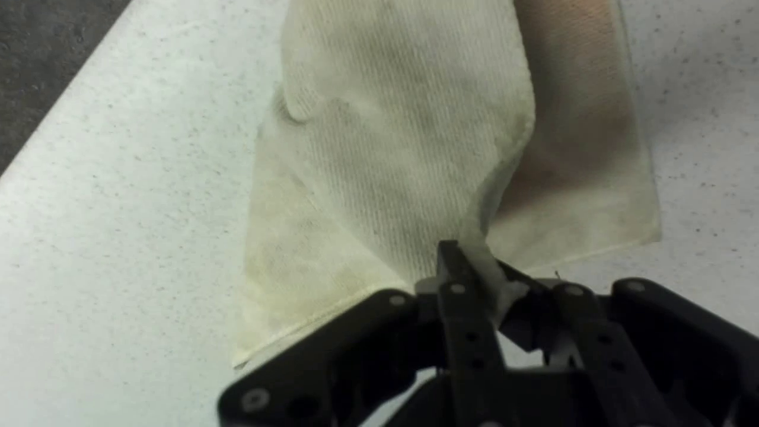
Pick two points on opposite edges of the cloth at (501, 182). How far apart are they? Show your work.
True size ~ 21.3 cm
Edges: (254, 182), (652, 182)
Apparent size = 652 - 254 = 398 px
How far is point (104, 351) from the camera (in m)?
0.324
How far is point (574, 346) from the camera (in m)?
0.094
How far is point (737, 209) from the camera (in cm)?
23.8
